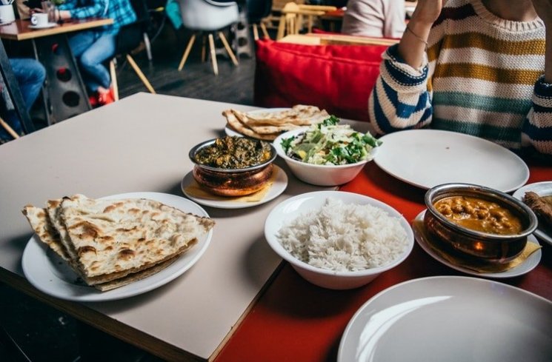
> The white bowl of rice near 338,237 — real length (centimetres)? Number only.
17.5
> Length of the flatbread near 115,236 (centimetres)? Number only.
21.3
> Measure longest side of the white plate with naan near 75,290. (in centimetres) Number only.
21.5
